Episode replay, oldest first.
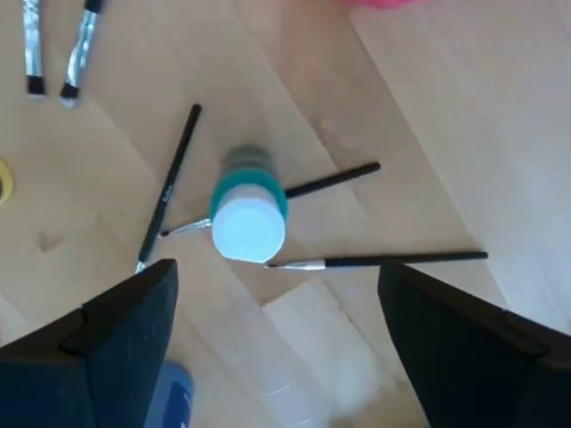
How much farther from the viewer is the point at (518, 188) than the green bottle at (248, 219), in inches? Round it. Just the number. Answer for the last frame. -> 4
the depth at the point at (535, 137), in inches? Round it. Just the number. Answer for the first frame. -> 10
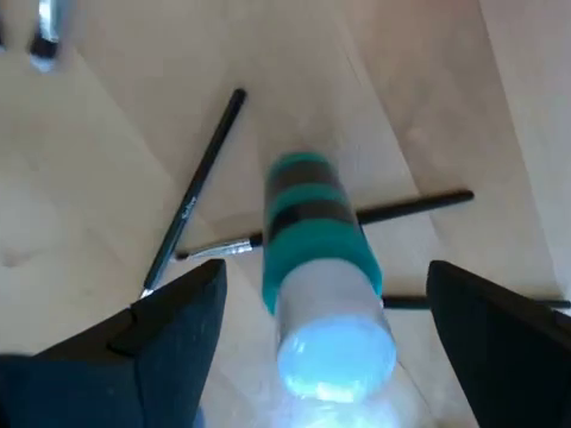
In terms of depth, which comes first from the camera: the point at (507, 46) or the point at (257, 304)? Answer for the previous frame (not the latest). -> point at (507, 46)
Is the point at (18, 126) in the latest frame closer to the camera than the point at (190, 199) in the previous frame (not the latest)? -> yep
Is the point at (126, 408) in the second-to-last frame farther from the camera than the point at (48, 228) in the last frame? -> nope
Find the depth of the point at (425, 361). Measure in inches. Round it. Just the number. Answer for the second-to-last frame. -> 3
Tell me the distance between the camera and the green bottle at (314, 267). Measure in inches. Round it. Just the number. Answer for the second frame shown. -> 4
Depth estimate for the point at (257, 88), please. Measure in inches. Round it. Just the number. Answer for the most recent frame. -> 6
